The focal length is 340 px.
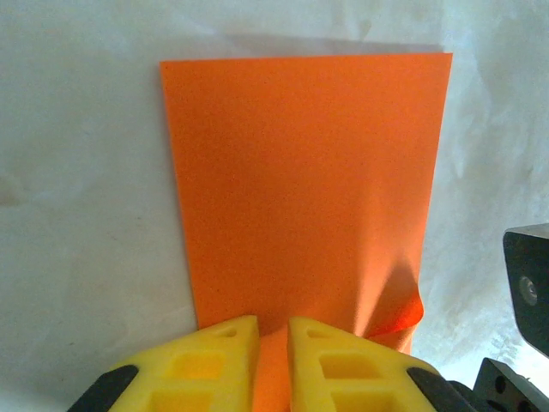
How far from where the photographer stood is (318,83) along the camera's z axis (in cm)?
8.3

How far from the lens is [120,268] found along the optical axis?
0.067m

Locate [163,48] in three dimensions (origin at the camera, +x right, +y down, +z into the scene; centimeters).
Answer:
(-1.9, -2.9, 6.1)

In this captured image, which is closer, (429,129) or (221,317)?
(221,317)

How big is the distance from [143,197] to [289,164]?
0.118 feet

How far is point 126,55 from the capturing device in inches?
2.28

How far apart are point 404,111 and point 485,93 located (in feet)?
0.185

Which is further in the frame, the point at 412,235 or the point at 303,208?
the point at 412,235

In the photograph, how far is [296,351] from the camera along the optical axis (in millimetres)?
72

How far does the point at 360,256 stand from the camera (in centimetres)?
11.3

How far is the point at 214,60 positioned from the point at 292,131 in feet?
0.082

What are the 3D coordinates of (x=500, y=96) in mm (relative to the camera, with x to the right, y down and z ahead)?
(100, -49, 144)

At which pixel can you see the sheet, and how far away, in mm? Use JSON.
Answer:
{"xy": [300, 172], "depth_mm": 88}

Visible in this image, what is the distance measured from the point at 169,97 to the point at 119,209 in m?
0.023

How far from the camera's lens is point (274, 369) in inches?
4.04

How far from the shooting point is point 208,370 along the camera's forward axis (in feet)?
0.236

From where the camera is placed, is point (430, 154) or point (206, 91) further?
point (430, 154)

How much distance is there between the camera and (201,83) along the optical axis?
0.217 feet
